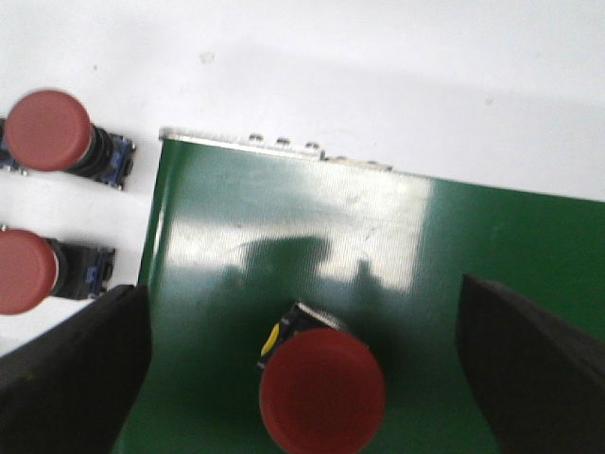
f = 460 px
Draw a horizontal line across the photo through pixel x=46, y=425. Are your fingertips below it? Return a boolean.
False.
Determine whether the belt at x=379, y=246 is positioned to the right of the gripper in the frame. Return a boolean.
True
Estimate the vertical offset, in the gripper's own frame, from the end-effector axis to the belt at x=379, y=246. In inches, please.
Go 0.9 in down.
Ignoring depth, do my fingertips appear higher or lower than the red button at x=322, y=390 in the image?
In the image, the fingertips appear higher than the red button at x=322, y=390.
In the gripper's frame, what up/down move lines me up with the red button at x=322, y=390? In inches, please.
Move 1.2 in down.
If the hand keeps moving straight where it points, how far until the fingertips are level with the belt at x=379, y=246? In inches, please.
The belt at x=379, y=246: 4.0 in.
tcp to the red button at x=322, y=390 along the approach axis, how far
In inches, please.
Around 0.7 in forward.
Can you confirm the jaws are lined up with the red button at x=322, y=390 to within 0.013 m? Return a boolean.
False
